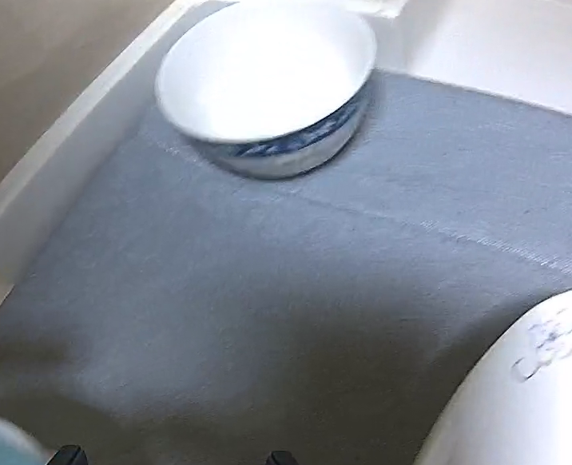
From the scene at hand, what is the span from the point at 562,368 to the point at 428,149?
5.62 inches

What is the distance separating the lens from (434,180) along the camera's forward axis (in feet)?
0.915

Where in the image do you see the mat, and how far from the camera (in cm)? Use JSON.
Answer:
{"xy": [224, 306], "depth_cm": 25.9}

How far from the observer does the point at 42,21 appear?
293mm

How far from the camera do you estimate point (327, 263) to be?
0.862 ft

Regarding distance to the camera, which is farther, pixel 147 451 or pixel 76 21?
pixel 76 21

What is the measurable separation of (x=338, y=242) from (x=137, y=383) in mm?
108

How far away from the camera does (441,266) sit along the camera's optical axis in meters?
0.249

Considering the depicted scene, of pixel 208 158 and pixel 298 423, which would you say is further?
pixel 208 158

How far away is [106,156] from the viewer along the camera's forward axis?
345 millimetres

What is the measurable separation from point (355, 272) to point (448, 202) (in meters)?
0.056

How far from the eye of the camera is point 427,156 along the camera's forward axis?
11.37 inches

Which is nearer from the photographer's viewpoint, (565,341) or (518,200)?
(565,341)

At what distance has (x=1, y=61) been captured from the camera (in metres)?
0.278

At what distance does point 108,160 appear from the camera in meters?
0.335

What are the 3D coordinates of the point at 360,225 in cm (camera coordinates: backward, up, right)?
(-27.1, 0.4, 3.4)

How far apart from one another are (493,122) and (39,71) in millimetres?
240

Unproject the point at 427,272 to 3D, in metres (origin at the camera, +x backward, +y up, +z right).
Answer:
(-0.249, -0.015, 0.060)
